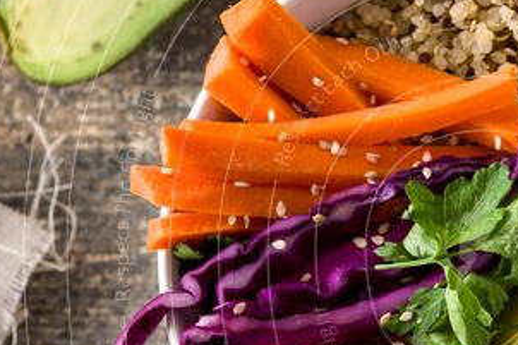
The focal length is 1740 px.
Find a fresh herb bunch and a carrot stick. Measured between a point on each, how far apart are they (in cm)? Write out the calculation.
Fresh herb bunch: pixel (467, 236), depth ≈ 41.5 cm
Carrot stick: pixel (289, 157), depth ≈ 42.4 cm
Difference across the image ≈ 4.8 cm
Depth difference = 42.4 - 41.5 = 0.9 cm
Distance = √(difference across the image² + depth difference²) = √(4.8² + 0.9²) = 4.9 cm
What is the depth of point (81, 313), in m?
0.48
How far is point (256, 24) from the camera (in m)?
0.42
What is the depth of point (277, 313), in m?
0.42
